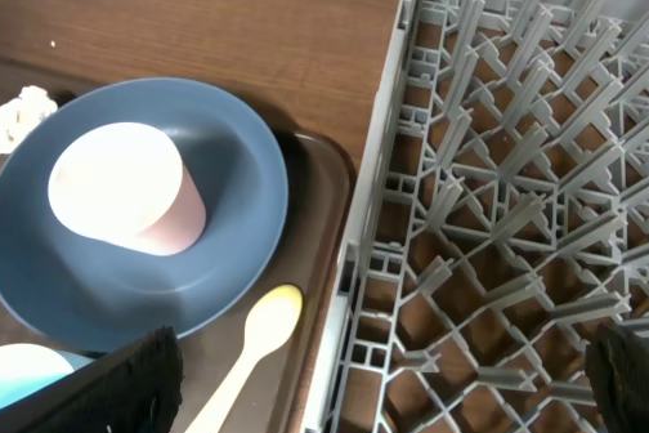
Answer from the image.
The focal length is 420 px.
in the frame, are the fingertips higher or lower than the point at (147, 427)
higher

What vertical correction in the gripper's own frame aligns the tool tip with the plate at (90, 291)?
down by 0.110 m

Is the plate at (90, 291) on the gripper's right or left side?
left

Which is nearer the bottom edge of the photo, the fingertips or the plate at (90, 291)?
the fingertips

